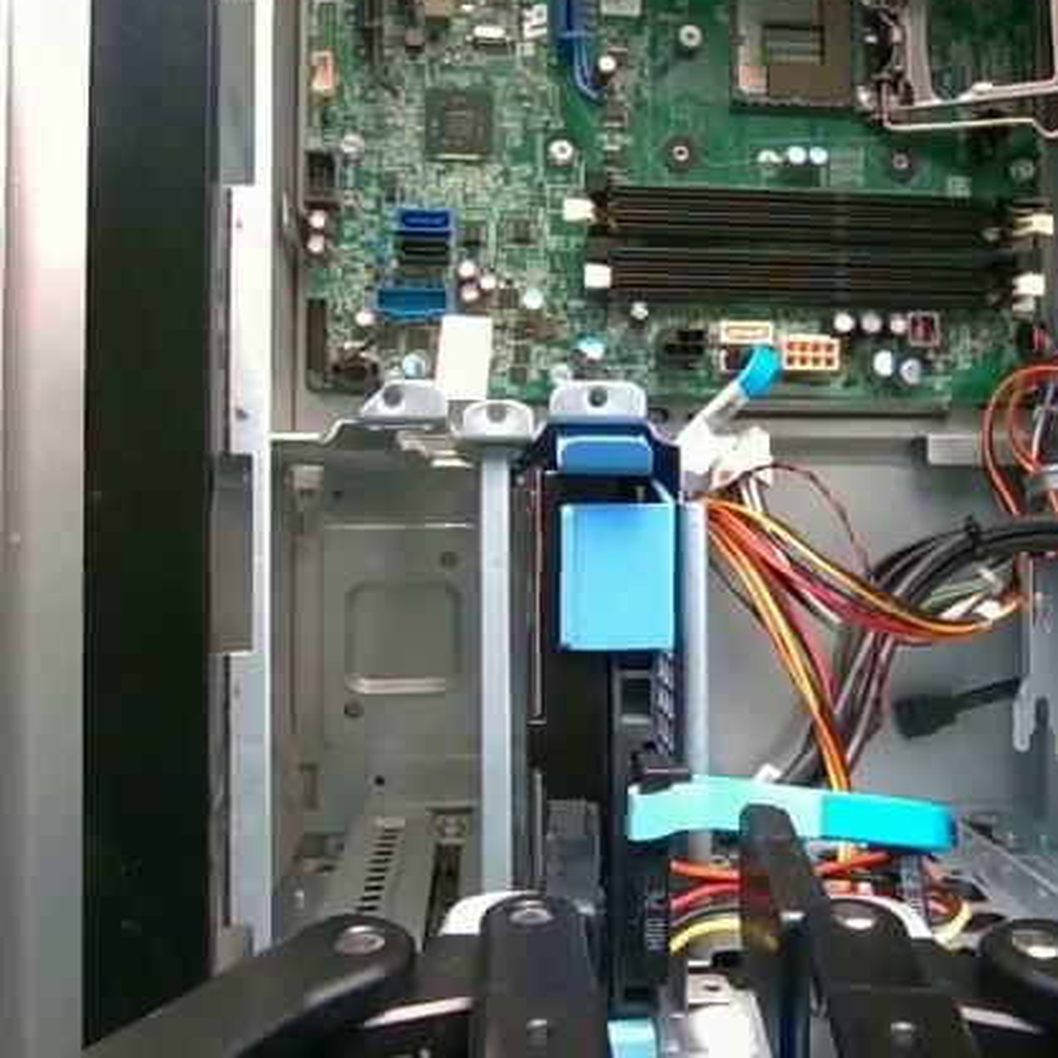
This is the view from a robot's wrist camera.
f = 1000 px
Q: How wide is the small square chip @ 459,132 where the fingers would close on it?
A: about 0.021 m
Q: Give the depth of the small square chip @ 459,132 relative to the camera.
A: about 0.318 m
